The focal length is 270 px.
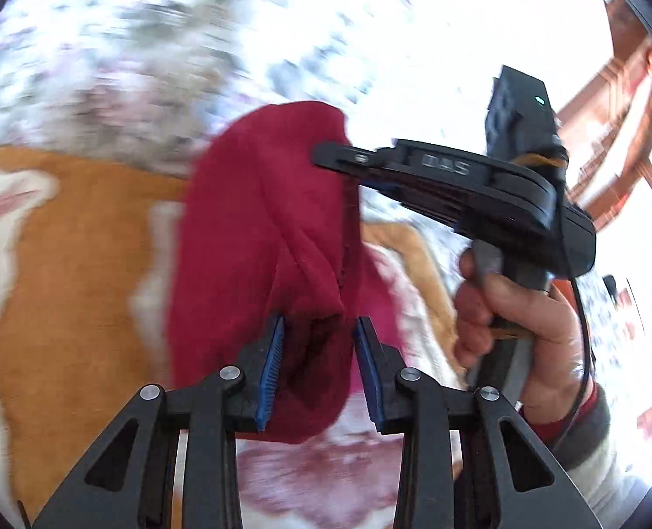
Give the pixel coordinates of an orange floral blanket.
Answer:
(73, 259)

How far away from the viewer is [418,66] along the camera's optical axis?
12.85 inches

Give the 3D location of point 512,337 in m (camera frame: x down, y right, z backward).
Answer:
(0.038, 0.098, -0.112)

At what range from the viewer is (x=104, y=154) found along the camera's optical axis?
0.689 feet

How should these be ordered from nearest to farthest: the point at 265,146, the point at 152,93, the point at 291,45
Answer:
the point at 265,146
the point at 152,93
the point at 291,45

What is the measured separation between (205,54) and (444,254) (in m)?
0.491

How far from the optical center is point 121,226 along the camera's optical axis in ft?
0.648

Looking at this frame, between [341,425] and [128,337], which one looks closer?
[128,337]

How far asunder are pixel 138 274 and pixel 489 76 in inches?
25.56

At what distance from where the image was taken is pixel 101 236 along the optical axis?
0.178m

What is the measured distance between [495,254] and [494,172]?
0.048 metres

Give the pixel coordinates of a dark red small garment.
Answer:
[261, 246]

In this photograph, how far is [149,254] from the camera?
20.4 centimetres

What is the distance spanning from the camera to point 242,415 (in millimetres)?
64

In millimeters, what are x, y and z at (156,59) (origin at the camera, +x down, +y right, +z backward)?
(-212, -174, -175)

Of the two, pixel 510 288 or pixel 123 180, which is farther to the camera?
pixel 123 180

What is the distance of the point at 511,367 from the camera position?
111 mm

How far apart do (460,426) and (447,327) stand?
0.377m

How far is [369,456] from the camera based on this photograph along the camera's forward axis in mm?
206
